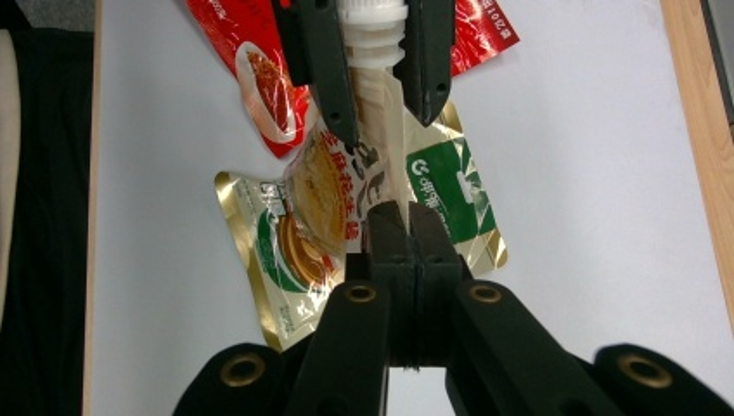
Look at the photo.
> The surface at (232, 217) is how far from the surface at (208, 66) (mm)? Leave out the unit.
111
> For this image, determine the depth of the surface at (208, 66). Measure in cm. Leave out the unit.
26.4
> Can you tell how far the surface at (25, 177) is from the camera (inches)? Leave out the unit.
11.0
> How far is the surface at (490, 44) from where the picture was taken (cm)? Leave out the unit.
30.5
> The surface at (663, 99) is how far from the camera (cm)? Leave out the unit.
35.5
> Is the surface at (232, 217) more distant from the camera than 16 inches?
No
